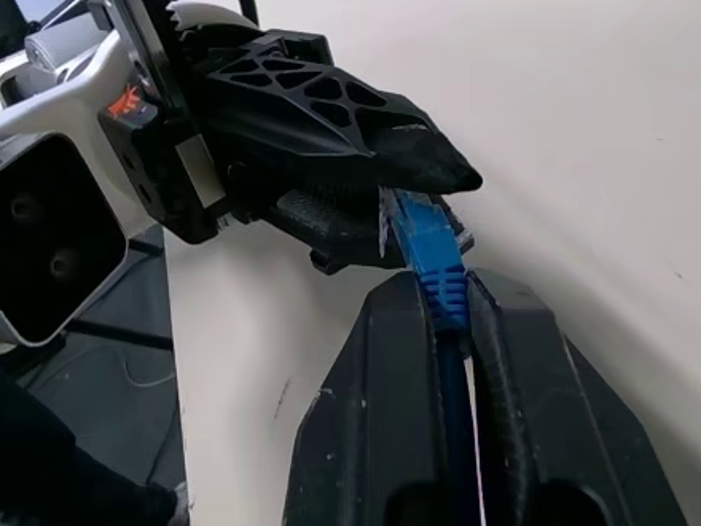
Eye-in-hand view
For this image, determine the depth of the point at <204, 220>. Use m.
0.168 m
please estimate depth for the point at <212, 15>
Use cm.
17.3 cm
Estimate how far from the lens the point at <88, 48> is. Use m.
0.208 m
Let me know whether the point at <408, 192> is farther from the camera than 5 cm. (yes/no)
yes
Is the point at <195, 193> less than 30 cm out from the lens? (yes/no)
yes
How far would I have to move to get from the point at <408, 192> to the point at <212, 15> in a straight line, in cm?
9.6 cm
